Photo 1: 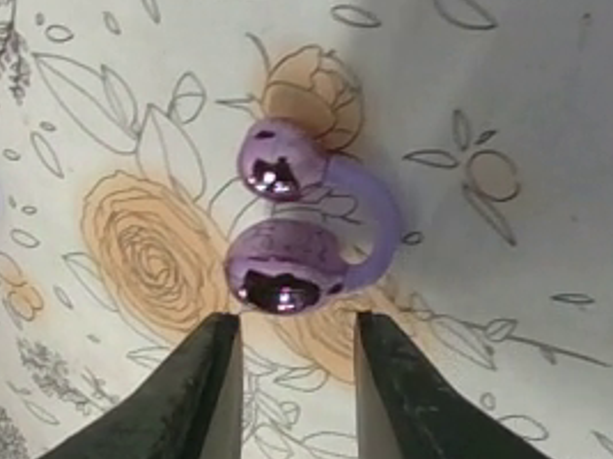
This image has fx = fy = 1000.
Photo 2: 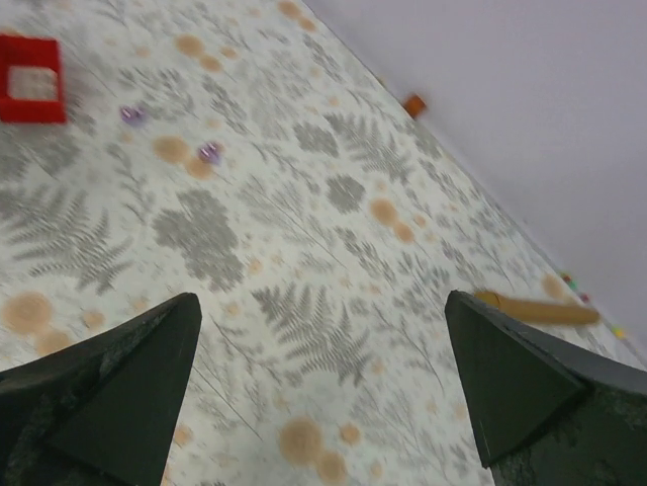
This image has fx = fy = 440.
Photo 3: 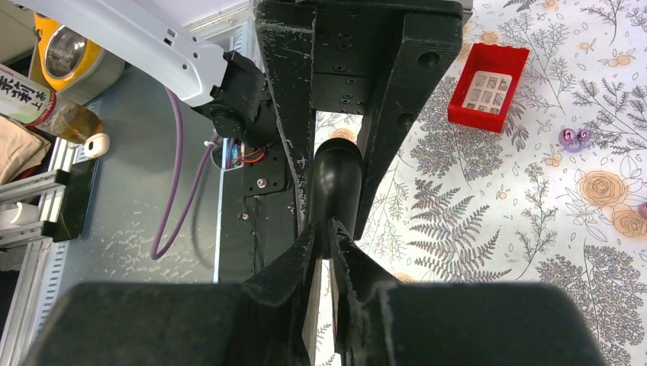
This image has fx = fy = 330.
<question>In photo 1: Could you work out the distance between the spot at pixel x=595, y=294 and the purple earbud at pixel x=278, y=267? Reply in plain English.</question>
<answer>approx 4.5 centimetres</answer>
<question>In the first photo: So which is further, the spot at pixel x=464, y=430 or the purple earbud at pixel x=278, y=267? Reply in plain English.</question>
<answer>Probably the purple earbud at pixel x=278, y=267.</answer>
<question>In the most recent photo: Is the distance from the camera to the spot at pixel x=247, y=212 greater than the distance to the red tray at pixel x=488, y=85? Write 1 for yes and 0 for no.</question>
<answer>1</answer>
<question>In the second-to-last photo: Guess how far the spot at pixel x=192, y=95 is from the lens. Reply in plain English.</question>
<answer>58.0 centimetres from the camera.</answer>
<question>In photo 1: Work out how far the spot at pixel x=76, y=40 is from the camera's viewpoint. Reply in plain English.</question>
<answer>That's 17.0 centimetres.</answer>
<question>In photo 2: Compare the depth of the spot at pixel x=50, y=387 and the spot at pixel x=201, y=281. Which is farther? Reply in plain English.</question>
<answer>I'd go with the spot at pixel x=201, y=281.</answer>
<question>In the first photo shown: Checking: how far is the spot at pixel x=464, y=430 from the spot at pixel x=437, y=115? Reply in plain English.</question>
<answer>Just about 5.3 centimetres.</answer>
